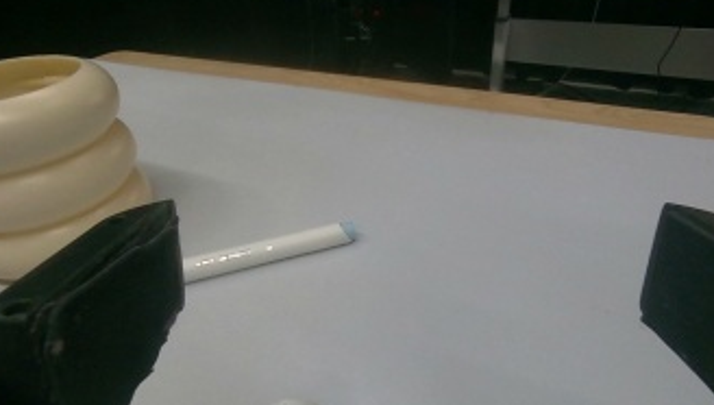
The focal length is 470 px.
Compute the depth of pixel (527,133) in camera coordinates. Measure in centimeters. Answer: ~36.7 cm
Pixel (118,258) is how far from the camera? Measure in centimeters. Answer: ~6.8 cm
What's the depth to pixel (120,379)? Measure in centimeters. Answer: ~6.9 cm
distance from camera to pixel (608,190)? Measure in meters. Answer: ~0.296 m
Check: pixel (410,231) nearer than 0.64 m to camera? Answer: yes
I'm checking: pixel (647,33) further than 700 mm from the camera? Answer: yes
